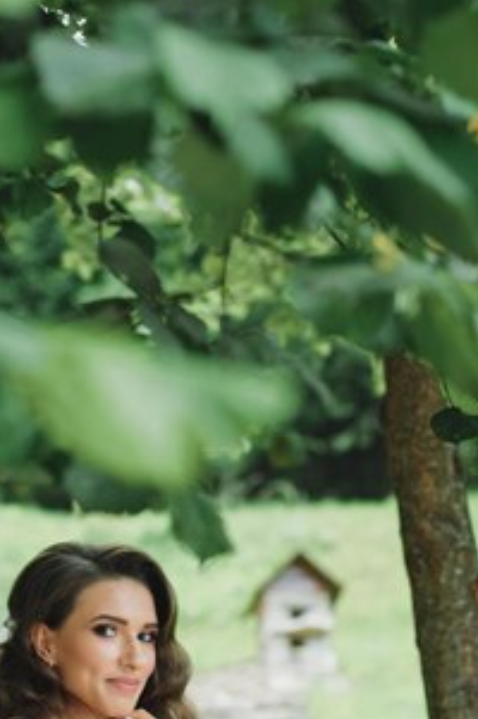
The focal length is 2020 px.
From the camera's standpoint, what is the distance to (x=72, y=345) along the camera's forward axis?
1135 mm

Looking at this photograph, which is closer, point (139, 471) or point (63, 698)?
point (139, 471)

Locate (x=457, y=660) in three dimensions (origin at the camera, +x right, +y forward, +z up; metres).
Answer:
(0.46, 4.22, -0.63)

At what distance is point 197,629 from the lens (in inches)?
587

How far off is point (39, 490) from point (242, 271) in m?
5.23

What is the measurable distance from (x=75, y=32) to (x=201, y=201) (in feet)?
4.84

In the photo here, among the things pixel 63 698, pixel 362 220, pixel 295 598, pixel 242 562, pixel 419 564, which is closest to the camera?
pixel 362 220

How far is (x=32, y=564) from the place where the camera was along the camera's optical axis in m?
3.64

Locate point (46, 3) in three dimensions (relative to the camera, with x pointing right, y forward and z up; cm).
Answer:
(-26, 274, 48)

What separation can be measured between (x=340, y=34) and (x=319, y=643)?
11661mm

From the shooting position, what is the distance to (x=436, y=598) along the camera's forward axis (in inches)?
168

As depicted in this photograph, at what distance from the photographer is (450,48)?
1.51m

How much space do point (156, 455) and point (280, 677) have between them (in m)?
12.1

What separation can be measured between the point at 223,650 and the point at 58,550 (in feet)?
35.2

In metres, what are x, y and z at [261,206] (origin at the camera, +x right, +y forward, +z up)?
(0.02, 1.65, 0.12)

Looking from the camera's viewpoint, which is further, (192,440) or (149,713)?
(149,713)

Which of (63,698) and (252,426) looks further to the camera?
(63,698)

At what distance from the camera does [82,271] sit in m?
7.40

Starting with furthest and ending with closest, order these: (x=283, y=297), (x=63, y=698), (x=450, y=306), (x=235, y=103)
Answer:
1. (x=283, y=297)
2. (x=63, y=698)
3. (x=450, y=306)
4. (x=235, y=103)

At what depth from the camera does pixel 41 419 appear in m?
1.21

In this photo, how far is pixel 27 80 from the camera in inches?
59.6

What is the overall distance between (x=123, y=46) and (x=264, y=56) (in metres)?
0.10

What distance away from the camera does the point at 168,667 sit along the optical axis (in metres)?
3.83
